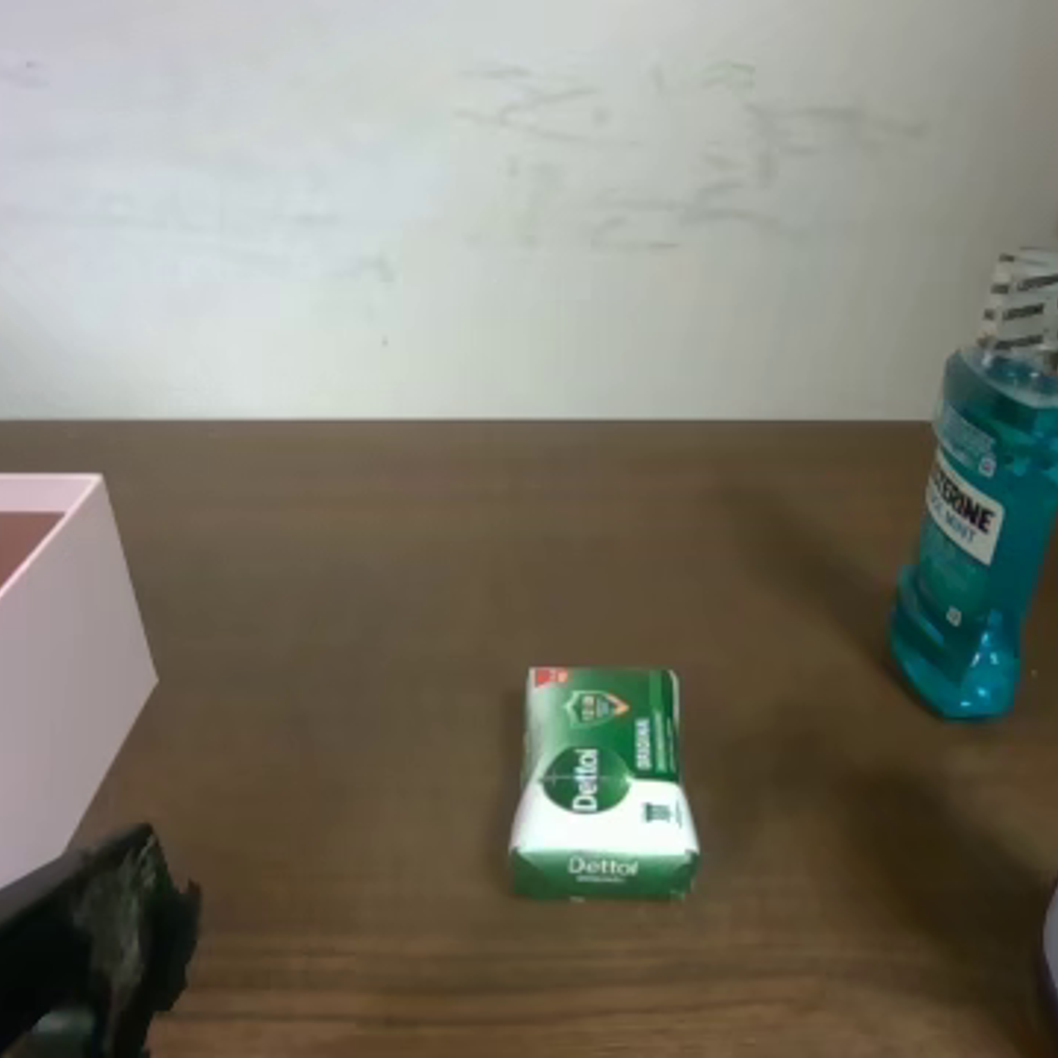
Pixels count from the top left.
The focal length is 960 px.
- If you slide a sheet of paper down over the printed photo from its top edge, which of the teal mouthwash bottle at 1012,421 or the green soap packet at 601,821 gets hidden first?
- the teal mouthwash bottle
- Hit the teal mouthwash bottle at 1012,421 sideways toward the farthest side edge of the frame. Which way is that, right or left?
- left
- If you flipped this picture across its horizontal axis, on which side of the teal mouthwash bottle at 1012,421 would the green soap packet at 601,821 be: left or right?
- left
